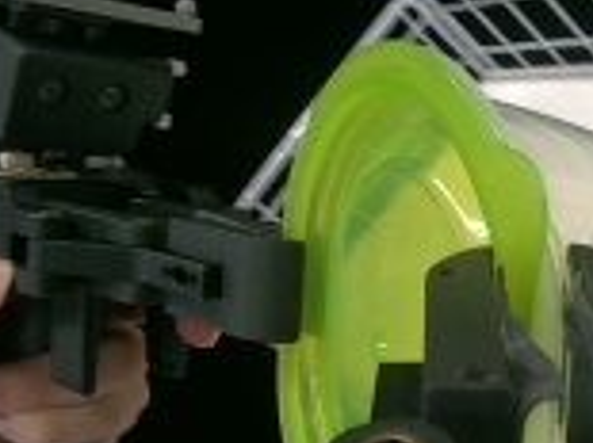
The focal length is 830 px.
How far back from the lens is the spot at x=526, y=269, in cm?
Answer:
10.4 centimeters
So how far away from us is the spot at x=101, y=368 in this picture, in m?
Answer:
0.263 meters
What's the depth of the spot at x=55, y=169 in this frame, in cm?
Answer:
26.0 centimeters
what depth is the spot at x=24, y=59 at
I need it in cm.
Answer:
23.9 centimeters
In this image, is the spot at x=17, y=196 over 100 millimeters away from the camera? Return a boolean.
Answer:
true
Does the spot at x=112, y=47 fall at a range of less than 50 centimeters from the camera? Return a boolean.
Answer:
true
